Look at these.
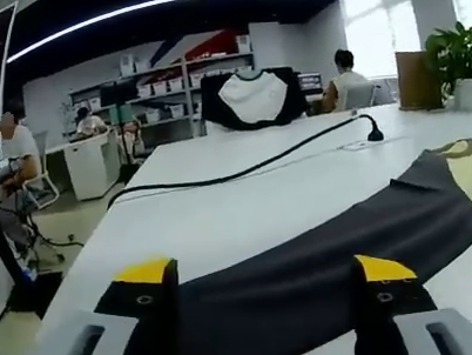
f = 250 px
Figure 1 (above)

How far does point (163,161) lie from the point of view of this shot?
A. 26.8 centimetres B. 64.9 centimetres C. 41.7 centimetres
B
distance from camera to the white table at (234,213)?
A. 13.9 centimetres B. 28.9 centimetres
B
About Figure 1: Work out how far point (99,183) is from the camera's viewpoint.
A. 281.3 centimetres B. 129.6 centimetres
A
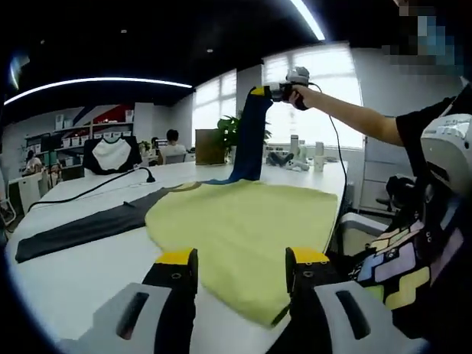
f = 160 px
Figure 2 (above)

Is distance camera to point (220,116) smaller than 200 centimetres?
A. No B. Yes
A
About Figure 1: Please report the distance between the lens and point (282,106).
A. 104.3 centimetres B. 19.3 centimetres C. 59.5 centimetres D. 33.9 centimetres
A
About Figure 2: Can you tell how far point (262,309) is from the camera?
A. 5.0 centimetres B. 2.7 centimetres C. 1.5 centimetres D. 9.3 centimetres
D
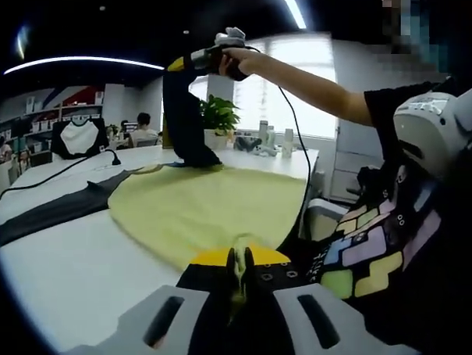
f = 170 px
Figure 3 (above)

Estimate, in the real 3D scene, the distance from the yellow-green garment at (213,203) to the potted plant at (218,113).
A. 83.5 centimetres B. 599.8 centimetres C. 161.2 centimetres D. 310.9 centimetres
A
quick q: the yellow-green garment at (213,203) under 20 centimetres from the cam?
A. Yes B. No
B
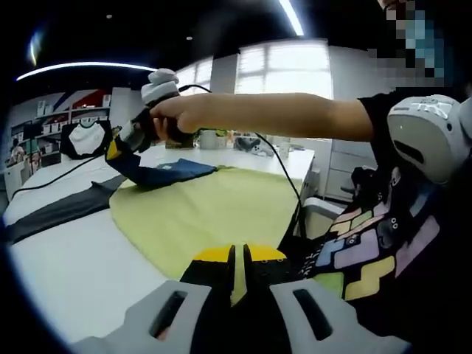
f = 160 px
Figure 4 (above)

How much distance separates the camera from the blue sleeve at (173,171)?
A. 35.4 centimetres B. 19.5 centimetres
A
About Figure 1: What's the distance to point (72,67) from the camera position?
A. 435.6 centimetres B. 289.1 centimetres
A
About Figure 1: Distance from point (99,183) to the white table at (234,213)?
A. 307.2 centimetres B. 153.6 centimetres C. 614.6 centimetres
A
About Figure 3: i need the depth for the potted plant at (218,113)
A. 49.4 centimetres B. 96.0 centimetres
B
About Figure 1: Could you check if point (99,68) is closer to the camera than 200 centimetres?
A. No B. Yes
A
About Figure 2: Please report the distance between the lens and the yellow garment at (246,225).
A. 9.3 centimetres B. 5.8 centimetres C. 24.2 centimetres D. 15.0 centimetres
C
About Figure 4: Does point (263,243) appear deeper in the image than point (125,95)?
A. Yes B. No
B
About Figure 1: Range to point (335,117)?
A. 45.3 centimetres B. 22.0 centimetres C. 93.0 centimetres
C
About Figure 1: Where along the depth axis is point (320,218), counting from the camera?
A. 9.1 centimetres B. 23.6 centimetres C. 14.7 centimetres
B
